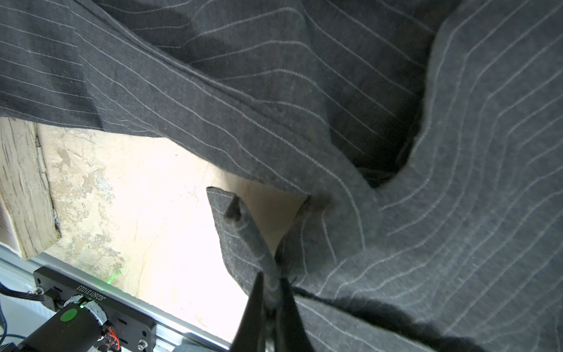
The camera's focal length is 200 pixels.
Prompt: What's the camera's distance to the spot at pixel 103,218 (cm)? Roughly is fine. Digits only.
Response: 23

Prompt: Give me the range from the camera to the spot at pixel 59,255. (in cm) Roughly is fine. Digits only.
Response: 27

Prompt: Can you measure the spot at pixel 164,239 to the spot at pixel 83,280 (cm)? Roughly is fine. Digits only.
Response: 18

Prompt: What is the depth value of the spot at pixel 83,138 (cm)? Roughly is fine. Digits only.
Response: 20

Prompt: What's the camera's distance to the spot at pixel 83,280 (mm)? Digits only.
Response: 275

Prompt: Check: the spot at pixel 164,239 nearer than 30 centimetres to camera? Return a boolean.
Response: true

